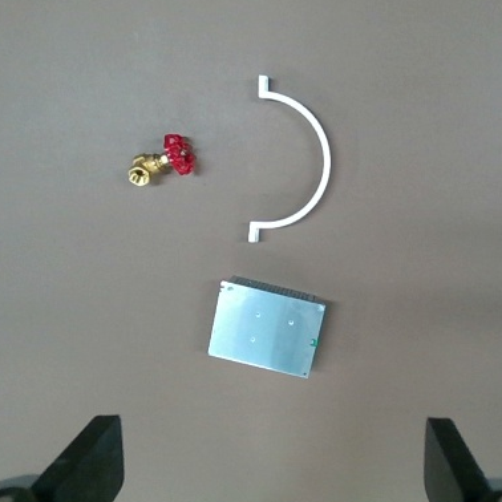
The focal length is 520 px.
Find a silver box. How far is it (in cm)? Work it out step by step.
Position in the image: (267, 326)
Endpoints: (215, 313), (318, 338)
Size in pixels = √((318 − 215)² + (338 − 313)²) = 106 px
Actual size ≈ 13.1 cm
Distance from the camera = focal length × actual size ÷ size in pixels = 520 × 13.1 ÷ 106 = 64.3 cm
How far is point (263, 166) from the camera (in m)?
0.638
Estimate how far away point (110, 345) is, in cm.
69.4
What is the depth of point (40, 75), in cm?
63.5
